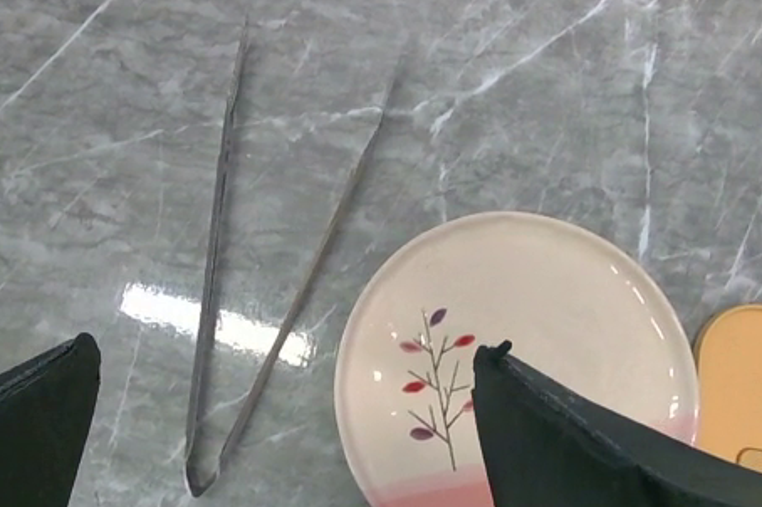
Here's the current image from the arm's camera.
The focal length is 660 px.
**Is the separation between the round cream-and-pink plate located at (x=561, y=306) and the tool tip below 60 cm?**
Yes

